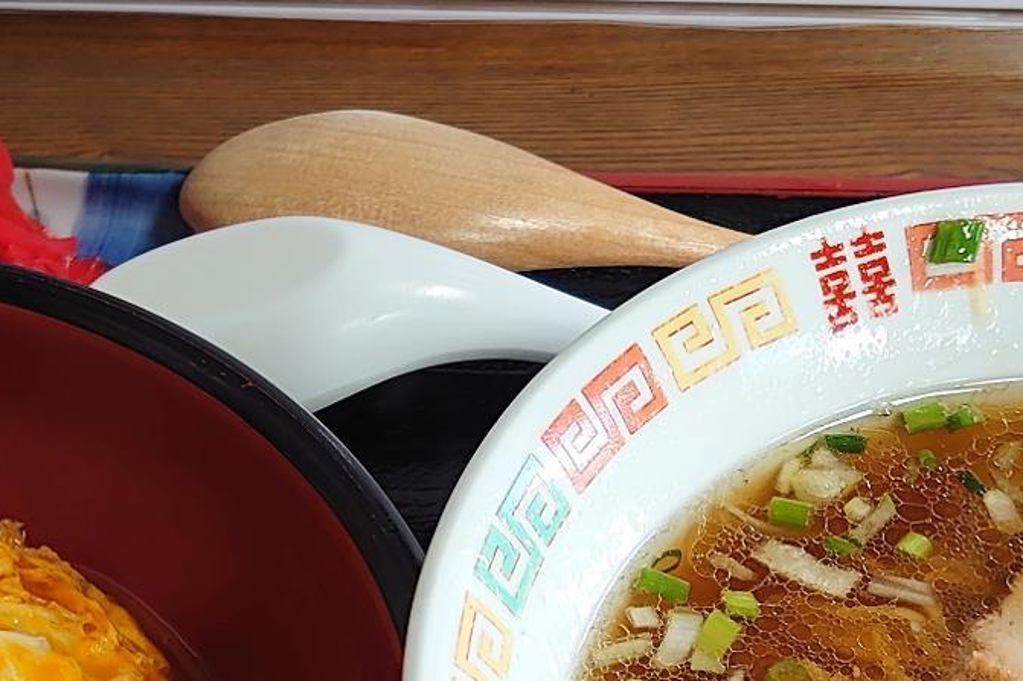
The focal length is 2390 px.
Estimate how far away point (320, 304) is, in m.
0.460
